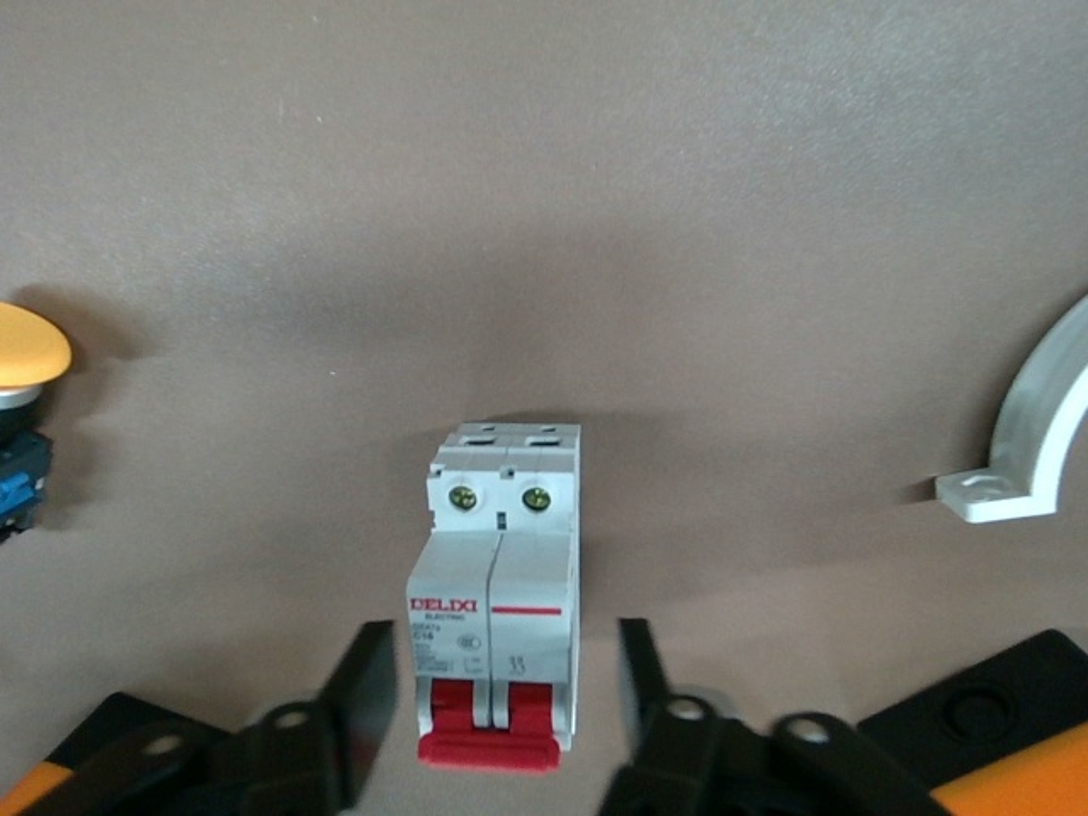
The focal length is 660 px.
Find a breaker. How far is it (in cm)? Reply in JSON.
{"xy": [493, 585], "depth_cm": 14.3}
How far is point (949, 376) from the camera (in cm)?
18.2
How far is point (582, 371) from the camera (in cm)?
19.1
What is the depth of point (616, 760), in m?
0.23
